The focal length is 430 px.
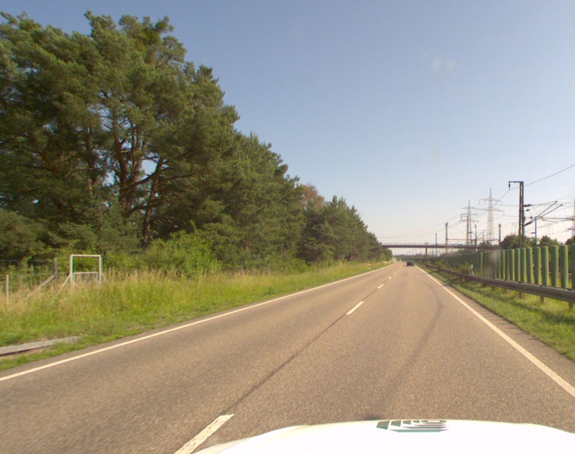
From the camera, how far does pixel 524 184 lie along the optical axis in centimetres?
4318

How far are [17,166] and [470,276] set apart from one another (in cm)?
2251

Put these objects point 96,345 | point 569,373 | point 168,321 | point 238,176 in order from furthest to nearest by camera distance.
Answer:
point 238,176 → point 168,321 → point 96,345 → point 569,373

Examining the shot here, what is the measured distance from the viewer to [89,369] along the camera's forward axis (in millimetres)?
7414

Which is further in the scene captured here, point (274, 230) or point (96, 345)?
point (274, 230)

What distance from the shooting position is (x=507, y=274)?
15594mm

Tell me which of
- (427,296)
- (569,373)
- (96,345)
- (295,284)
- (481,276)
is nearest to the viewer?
(569,373)

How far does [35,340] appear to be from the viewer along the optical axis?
1031cm

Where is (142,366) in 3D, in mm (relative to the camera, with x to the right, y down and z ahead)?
(-2057, 2101, 7177)

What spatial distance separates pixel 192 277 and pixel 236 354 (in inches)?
487

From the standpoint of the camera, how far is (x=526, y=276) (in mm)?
13414

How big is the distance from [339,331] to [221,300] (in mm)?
9753

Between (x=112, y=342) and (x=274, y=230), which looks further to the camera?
(x=274, y=230)

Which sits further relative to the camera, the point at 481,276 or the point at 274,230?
the point at 274,230

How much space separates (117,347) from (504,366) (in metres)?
7.03

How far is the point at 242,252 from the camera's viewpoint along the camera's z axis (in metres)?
31.1

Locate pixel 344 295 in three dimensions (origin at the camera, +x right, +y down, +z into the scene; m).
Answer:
(2.60, 3.02, 19.10)

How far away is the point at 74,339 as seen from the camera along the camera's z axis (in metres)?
10.3

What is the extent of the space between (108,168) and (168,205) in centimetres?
389

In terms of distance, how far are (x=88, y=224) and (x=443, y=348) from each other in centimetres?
2231

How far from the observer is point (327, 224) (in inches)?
2371

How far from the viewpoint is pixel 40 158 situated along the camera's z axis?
29.7 metres

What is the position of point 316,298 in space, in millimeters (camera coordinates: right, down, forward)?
(1345, 2980, 18308)
